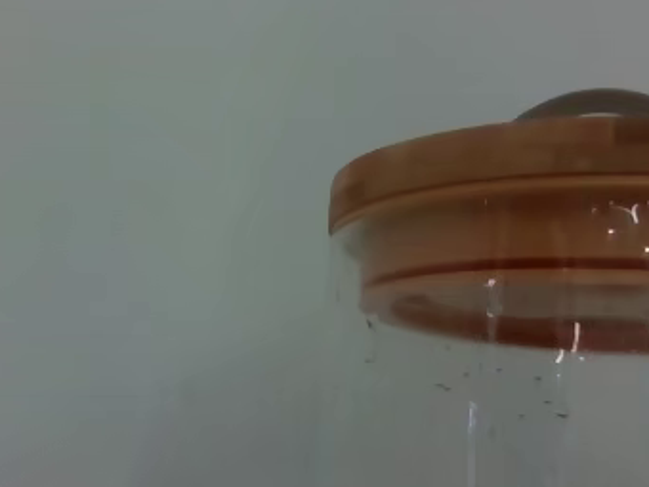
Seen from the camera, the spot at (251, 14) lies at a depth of 0.44 m.
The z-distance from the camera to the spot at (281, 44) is 0.44 m.
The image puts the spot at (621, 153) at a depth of 0.26 m.
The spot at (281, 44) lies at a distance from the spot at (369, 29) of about 0.03 m.
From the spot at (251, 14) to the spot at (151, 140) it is 0.06 m.
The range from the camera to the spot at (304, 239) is 0.43 m.
